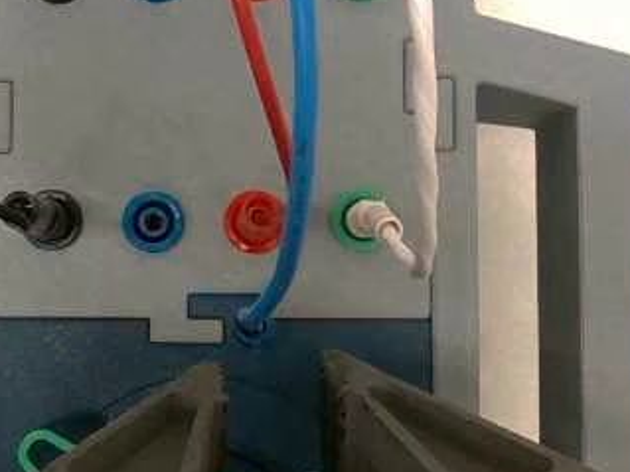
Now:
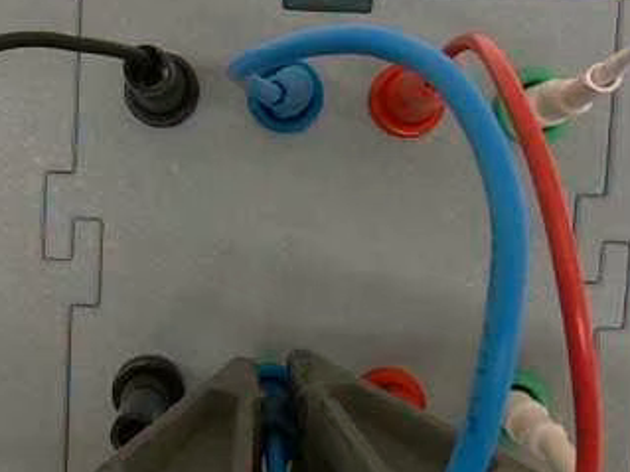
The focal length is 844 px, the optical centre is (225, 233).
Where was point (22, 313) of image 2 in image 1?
out of view
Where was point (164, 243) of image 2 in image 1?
[63, 98]
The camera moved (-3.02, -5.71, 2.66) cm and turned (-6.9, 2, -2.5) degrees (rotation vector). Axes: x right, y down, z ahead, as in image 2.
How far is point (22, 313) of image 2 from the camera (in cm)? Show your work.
Match in image 1: out of view, so can't triangulate
Depth ≈ 16.0 cm
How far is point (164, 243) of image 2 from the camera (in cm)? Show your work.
Match in image 1: (63, 98)
Lens distortion: small
With the camera's turn undone = (63, 98) rotated by (6.9, -2, 2.5) degrees = (36, -18)
Disparity in y = -18 − 243 = -261 px
Pixels from centre = -18 − 233 = -251 px
Depth = (focal length × move down − pixels from centre × move ahead) ÷ disparity = (844 × (-5.71) − (-251) × 2.66) ÷ (-261) = (-4819.24 − (-667.66)) ÷ (-261) = -4151.58 ÷ (-261) = 15.9 cm
